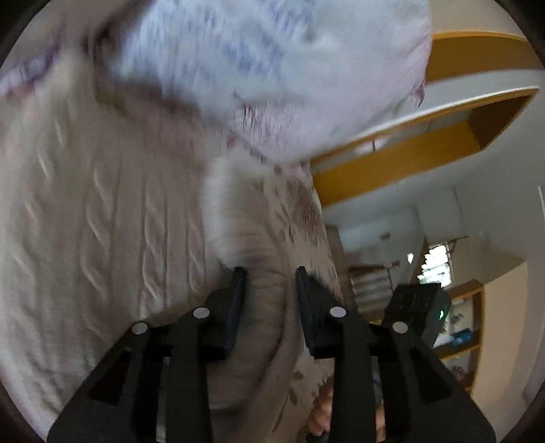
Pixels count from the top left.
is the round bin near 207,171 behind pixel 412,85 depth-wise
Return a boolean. not found
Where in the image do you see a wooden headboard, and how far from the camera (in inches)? 409,160, 52.0 in
